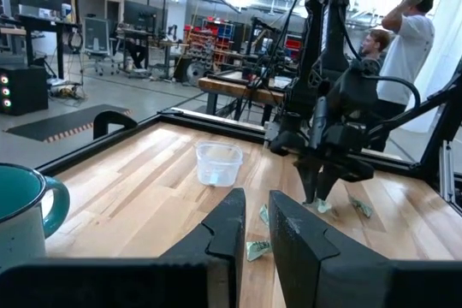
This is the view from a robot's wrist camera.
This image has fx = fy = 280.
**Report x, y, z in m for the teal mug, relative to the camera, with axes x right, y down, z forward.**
-0.176, 0.056, 0.210

